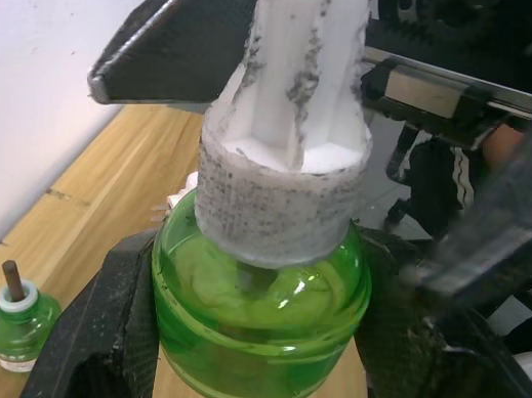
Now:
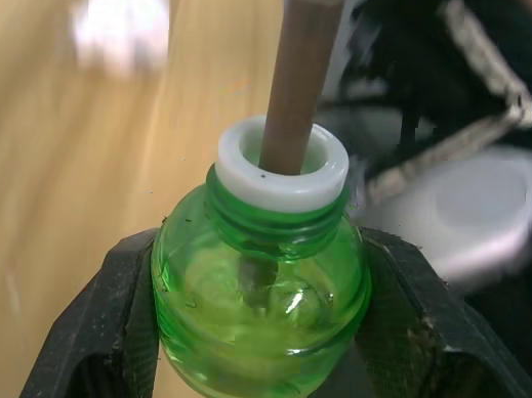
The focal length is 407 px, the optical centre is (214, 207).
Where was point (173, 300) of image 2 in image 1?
moved
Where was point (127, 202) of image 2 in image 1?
hidden
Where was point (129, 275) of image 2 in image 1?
on the gripper
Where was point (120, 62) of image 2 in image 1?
hidden
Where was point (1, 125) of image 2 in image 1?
hidden
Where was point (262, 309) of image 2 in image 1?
moved
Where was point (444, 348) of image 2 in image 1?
on the gripper
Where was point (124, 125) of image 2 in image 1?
hidden
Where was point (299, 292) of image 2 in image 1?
moved
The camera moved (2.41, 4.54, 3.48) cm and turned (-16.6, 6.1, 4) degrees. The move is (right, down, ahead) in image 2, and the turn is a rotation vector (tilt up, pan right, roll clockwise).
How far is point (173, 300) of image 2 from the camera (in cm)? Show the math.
Match in image 1: it moved, so can't triangulate
Depth ≈ 7.2 cm
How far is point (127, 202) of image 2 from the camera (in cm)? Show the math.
Match in image 1: hidden, so can't triangulate
Depth ≈ 23.8 cm
